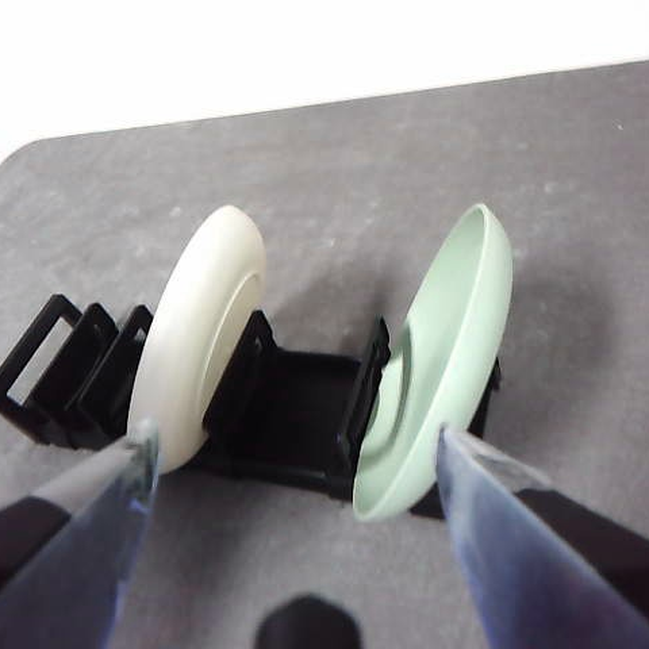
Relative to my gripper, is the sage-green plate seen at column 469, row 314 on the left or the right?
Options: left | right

right

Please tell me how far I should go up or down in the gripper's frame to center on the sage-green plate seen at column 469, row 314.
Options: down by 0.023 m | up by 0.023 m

down by 0.023 m

